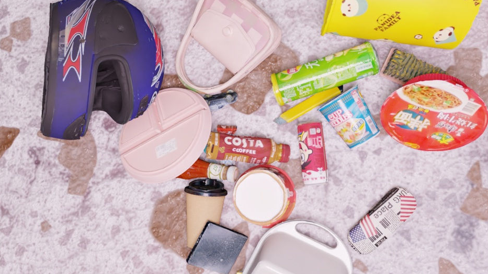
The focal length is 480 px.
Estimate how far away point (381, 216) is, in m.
0.960
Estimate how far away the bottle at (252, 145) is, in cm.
101.3
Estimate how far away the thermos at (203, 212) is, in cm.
102.3
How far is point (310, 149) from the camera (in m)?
0.982
